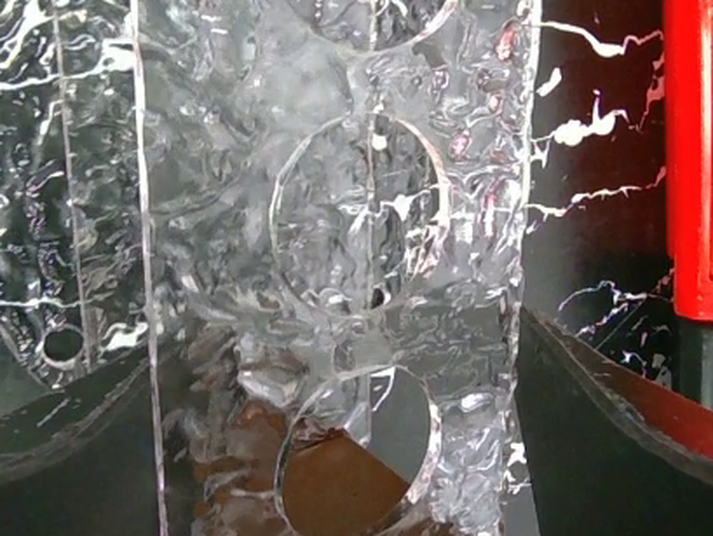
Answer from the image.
Q1. Pixel <344, 217> closer than pixel <640, 421>?
A1. no

Q2. does pixel <307, 88> sit closer to the lens than pixel <628, 164> does
A2. yes

Q3. What is the true 3D distance from pixel <342, 250> to pixel <307, 88>? Measure in millimeters. Just the number.
A3. 27

Q4. Compute the depth of pixel <665, 206> in camera coordinates. Measure in millimeters. Just the number.
A4. 260

Q5. Estimate the camera's range to pixel <396, 283>. Measure in millimeters. Just the number.
A5. 117

